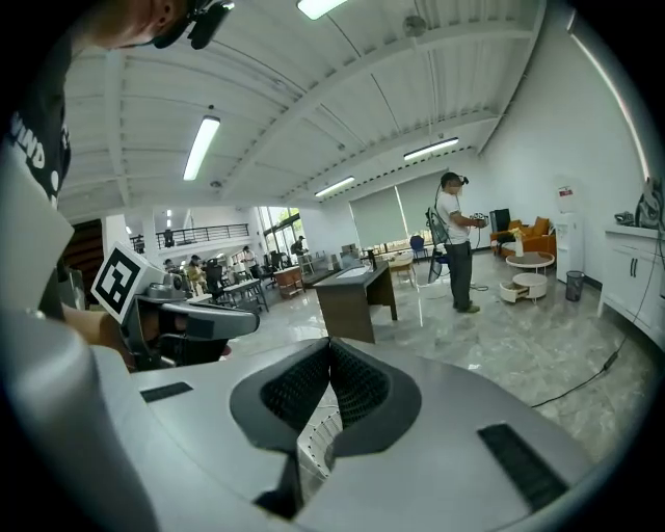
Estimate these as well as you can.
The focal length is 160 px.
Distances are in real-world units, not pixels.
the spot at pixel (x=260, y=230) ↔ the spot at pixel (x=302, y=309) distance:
355 centimeters
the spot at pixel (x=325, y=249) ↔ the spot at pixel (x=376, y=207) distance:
237 centimeters
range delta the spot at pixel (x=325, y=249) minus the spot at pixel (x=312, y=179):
195 centimeters
